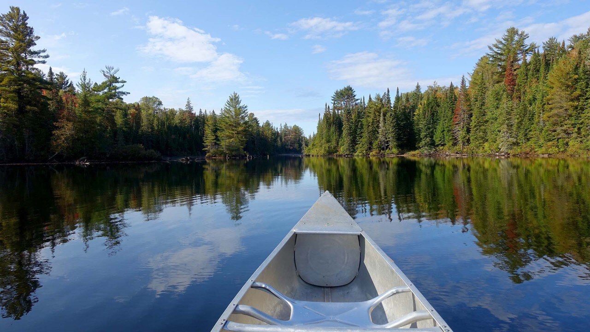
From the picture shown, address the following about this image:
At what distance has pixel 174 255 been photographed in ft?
23.3

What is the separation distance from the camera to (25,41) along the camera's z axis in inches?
1558

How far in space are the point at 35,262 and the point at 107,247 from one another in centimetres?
141

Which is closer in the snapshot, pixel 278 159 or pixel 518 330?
pixel 518 330

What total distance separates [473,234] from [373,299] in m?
6.07

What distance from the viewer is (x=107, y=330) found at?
4059 millimetres

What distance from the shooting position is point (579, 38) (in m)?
68.1

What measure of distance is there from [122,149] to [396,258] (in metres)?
54.1

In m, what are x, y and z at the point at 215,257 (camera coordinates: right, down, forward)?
(-1.79, 2.05, 6.91)

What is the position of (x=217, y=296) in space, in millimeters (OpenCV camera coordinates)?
(-1258, 2117, 4977)

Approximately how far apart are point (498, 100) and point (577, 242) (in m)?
52.0

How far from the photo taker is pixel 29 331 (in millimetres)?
4062

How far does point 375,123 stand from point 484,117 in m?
22.2

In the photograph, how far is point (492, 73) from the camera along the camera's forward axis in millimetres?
62625

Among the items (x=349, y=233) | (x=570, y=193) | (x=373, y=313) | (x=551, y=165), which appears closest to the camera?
(x=373, y=313)

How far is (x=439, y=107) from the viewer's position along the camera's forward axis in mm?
66625

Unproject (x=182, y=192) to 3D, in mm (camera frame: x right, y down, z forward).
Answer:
(-6492, 1506, 17766)

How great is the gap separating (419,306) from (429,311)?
0.45 m

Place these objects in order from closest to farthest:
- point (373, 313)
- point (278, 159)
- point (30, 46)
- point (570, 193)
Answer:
point (373, 313)
point (570, 193)
point (30, 46)
point (278, 159)

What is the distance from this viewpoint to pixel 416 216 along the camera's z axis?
34.6 ft

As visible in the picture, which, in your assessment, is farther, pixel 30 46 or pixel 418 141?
pixel 418 141

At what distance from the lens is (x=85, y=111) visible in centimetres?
4550
